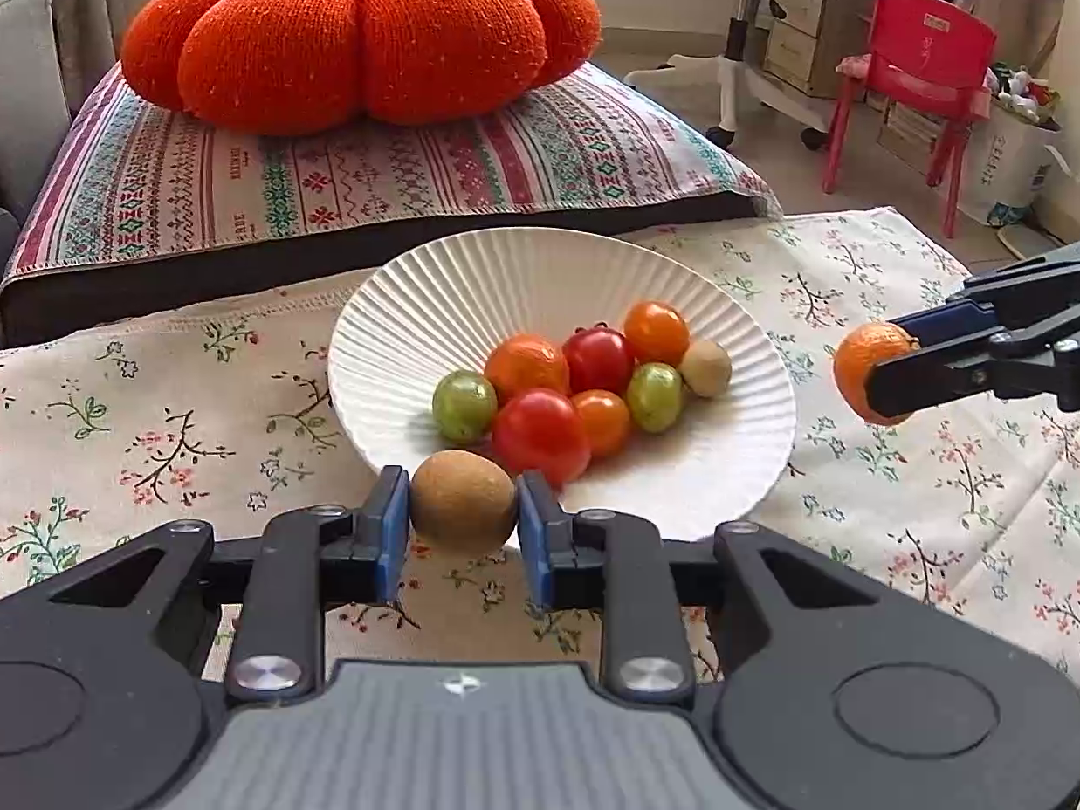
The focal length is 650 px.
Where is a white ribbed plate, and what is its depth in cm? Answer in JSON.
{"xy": [443, 302], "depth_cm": 33.4}
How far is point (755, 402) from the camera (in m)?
0.280
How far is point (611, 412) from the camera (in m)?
0.277
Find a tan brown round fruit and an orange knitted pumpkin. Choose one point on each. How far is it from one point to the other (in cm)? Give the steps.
Tan brown round fruit: at (463, 503), depth ≈ 14.1 cm
Orange knitted pumpkin: at (298, 38), depth ≈ 34.3 cm
Gap across the image ≈ 22.9 cm
Depth gap = 34.3 − 14.1 = 20.2 cm
Distance = √(gap across the image² + depth gap²) = √(22.9² + 20.2²) = 30.5 cm
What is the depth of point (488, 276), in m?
0.352
